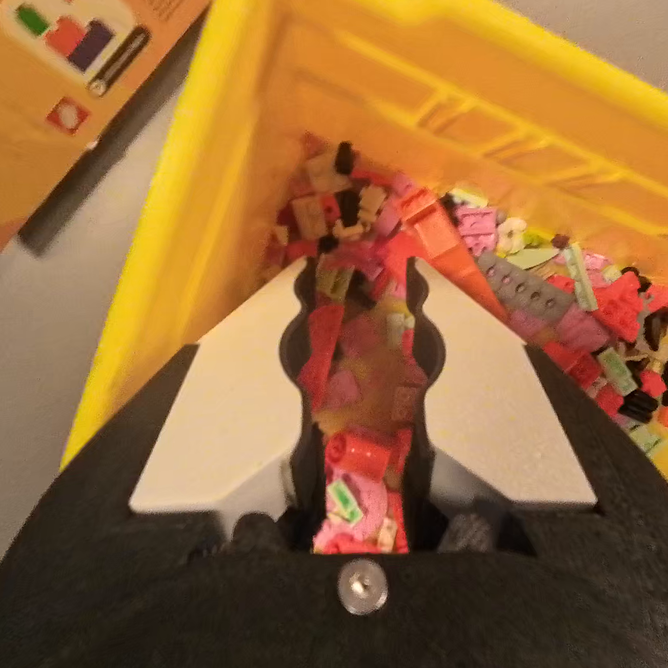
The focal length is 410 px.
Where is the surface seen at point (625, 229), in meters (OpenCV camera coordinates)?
(0.107, -0.038, 0.140)

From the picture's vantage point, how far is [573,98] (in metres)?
0.081

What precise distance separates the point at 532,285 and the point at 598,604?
0.489ft

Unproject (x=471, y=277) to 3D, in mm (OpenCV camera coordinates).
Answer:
(59, -24, 171)

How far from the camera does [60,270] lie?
17.7cm

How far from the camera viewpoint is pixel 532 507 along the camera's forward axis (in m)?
0.063

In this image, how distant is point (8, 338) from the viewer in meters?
0.184

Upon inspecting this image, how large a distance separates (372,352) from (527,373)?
10.7 cm

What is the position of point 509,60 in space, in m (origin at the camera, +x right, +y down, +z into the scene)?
(0.036, -0.056, 0.077)

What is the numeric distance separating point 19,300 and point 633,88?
8.57 inches

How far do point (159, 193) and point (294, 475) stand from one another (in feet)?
0.183

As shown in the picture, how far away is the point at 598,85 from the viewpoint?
7.5 centimetres

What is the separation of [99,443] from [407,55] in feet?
0.331

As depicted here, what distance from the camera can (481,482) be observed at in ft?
0.217

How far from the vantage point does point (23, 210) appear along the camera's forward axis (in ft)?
0.512

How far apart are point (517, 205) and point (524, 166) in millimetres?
39

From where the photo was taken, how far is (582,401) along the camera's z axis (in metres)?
0.078

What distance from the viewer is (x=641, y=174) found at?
10.0cm
